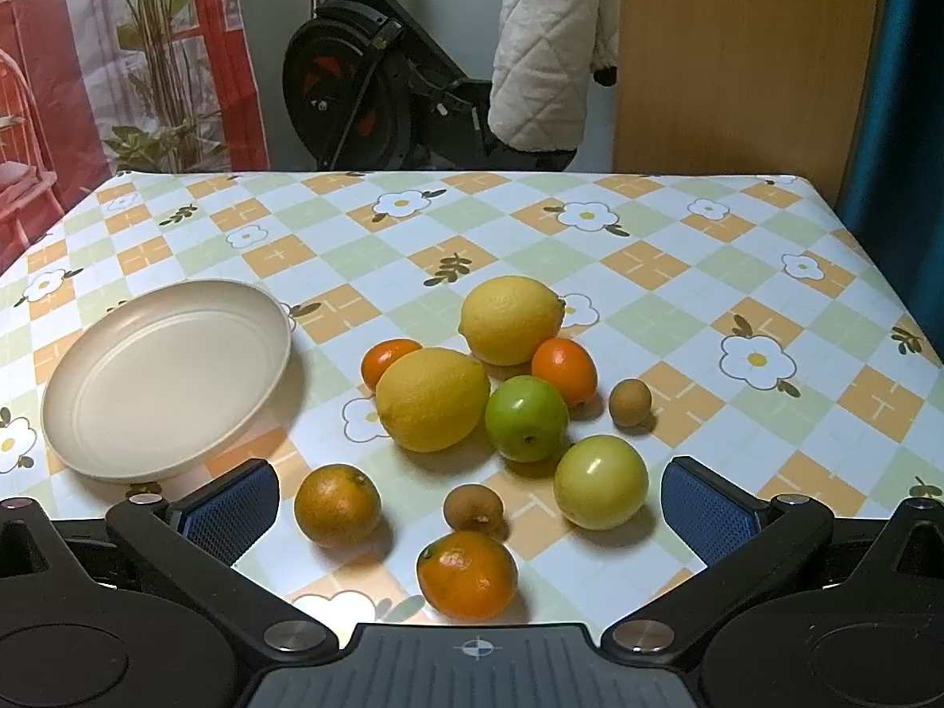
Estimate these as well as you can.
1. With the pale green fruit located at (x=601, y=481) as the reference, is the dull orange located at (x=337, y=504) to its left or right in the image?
left
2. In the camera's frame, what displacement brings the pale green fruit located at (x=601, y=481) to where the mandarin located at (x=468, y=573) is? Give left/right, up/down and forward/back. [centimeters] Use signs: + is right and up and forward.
[-6.3, -3.2, -3.2]
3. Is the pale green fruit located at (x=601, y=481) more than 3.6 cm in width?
yes
